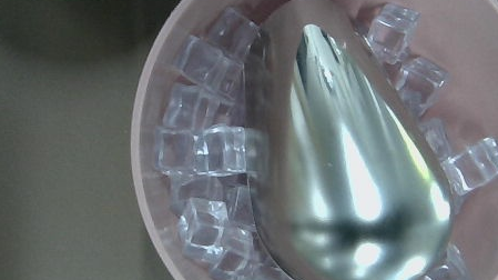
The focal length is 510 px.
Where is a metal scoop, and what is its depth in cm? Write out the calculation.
Location: (349, 190)
Edges: (275, 260), (435, 158)
Span in the image = √((435 - 275)² + (260 - 158)²) = 190 px
True span ≈ 8.9 cm
Distance = focal length × true span / span in the image = 510 × 8.9 / 190 = 23.9 cm
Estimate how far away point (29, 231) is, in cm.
30.7
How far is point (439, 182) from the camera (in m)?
0.236
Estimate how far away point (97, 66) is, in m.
0.313
